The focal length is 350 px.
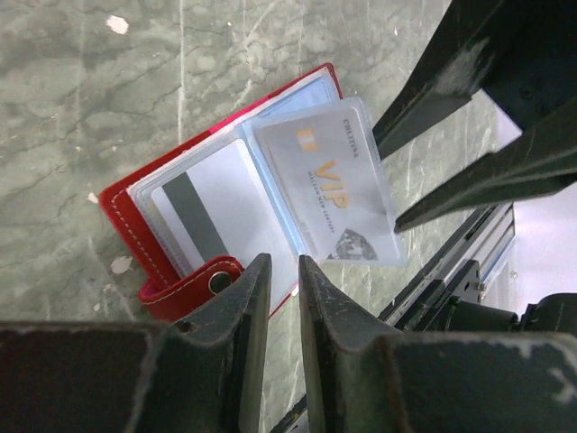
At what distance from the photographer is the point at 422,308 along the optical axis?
0.346m

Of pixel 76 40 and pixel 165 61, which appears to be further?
pixel 165 61

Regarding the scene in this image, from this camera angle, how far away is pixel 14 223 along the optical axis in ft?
0.388

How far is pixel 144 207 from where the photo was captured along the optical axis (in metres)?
0.143

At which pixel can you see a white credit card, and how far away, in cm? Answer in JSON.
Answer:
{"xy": [203, 217], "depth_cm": 16.0}

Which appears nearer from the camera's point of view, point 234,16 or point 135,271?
point 135,271

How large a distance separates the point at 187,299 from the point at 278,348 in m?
0.090

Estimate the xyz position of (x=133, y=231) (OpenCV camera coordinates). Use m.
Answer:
(-0.062, 0.005, 0.141)

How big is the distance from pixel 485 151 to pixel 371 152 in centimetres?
38.2

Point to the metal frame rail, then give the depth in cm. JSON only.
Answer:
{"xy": [451, 271], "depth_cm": 39.3}

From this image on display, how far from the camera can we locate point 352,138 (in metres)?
0.146

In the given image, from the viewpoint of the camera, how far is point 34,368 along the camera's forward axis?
0.103ft

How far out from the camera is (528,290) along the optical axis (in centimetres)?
59.4

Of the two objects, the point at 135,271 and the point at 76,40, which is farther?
the point at 135,271

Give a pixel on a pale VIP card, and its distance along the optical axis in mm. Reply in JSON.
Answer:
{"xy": [329, 180], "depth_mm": 167}

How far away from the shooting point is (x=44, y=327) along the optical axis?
3.4cm

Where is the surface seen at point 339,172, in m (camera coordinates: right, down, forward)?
(0.024, -0.021, 0.161)

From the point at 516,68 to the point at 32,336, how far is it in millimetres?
188

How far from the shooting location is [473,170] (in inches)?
5.10
